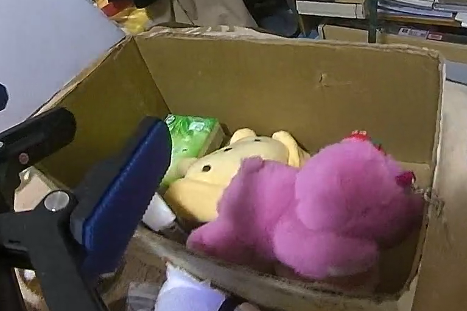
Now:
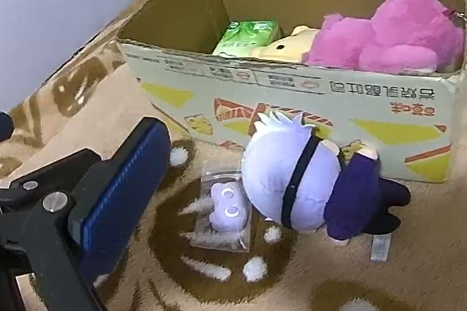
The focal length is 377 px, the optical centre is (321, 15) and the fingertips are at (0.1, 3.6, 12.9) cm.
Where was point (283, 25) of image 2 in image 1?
[227, 122]
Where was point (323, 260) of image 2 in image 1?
out of view
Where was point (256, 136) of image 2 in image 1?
[166, 285]
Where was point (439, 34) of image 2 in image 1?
[386, 220]
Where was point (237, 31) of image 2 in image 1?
[172, 128]
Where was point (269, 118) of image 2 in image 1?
[177, 272]
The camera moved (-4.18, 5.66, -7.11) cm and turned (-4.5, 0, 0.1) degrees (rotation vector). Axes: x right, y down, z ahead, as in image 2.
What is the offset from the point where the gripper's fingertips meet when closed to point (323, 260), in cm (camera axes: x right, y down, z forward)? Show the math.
In image 1: out of view, so can't triangulate
Estimated depth ≈ 21.0 cm
Right of the camera ≈ 0.1 cm
Down from the camera ≈ 16.2 cm
From the fingertips = (right, down, depth) - fingertips = (0.1, 16.2, 21.0) - (0.1, 3.6, 12.9) = (0.0, 12.6, 8.1) cm
Between the fingers? no
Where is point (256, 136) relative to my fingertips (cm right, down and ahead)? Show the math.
In image 1: (166, 285)
Lens distortion: too large to triangulate
Estimated depth ≈ 23.5 cm
Right of the camera ≈ -4.3 cm
Down from the camera ≈ 7.9 cm
From the fingertips = (right, down, depth) - fingertips = (-4.3, 7.9, 23.5) - (0.1, 3.6, 12.9) = (-4.4, 4.3, 10.6) cm
Between the fingers? no
